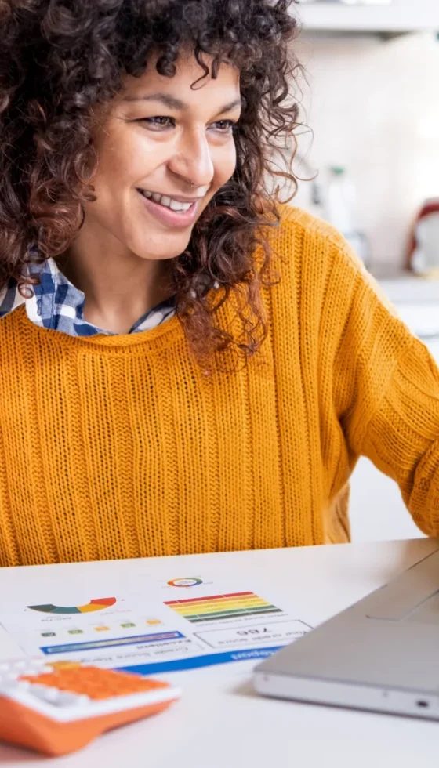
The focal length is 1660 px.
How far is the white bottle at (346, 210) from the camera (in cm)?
255.6
